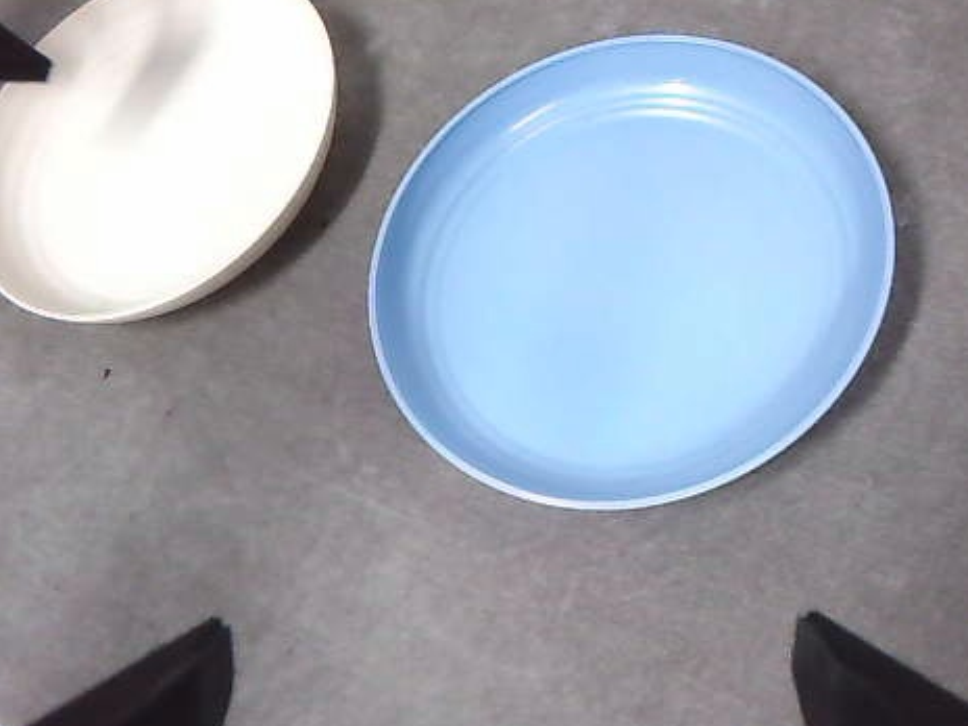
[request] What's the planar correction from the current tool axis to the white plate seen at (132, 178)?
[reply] left by 18.8 cm, up by 1.5 cm
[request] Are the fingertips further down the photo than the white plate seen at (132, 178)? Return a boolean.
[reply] true
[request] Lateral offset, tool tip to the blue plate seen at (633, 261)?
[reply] right by 4.8 cm
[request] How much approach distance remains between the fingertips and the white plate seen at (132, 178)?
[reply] ~37.5 cm
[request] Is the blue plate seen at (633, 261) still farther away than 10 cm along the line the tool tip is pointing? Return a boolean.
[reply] true
